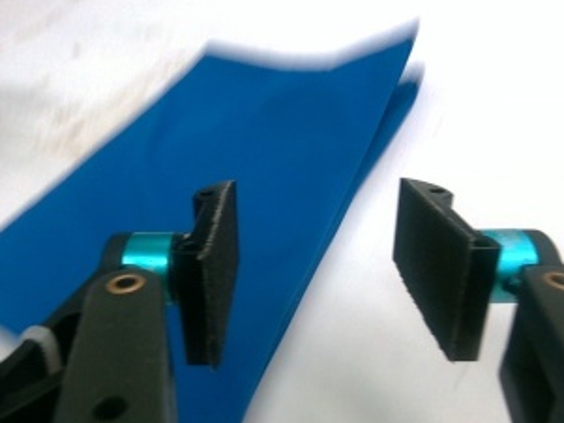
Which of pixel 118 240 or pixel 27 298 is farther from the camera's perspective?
pixel 27 298

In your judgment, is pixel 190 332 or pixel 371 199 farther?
pixel 371 199

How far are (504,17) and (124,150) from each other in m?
0.281

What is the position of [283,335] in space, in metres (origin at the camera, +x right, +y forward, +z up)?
(0.001, 0.165, -0.050)

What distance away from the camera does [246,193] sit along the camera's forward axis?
21.9 cm

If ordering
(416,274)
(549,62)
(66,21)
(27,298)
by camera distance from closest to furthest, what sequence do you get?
1. (416,274)
2. (27,298)
3. (549,62)
4. (66,21)

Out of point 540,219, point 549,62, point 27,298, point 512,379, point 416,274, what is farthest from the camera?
point 549,62

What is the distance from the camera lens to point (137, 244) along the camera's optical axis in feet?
0.280

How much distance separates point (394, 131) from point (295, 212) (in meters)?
0.077

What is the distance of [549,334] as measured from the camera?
60mm

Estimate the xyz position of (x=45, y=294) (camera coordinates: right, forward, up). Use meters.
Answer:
(-0.120, 0.203, -0.042)

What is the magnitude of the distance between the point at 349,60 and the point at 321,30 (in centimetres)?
7.3

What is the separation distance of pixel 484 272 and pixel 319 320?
97 millimetres

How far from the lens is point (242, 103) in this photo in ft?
0.899

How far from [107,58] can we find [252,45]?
147 mm

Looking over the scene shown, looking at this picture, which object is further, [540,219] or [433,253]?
[540,219]

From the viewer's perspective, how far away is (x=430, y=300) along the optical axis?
3.69 inches

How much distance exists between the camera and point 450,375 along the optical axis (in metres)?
0.143

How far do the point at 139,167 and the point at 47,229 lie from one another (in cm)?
6.4

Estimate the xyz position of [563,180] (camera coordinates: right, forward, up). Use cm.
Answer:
(12.9, 18.8, 1.4)

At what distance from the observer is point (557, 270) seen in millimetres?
73

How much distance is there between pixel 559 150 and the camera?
0.200 metres

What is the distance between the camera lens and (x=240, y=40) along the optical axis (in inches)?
13.78
